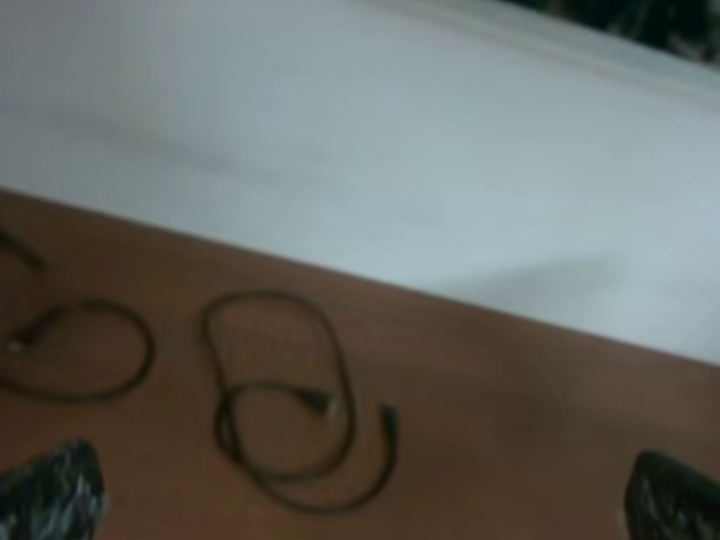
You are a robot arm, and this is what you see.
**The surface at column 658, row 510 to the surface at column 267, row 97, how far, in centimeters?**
Close to 63.7 centimeters.

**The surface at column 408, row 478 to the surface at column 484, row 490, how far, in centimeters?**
Close to 8.6 centimeters.

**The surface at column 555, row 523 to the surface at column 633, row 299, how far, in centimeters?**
Close to 36.7 centimeters.

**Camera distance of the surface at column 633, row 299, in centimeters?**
Depth: 78.6 centimeters.

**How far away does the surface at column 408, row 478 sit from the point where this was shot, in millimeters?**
The surface at column 408, row 478 sits about 572 millimeters away.

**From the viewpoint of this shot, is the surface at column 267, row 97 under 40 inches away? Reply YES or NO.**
YES

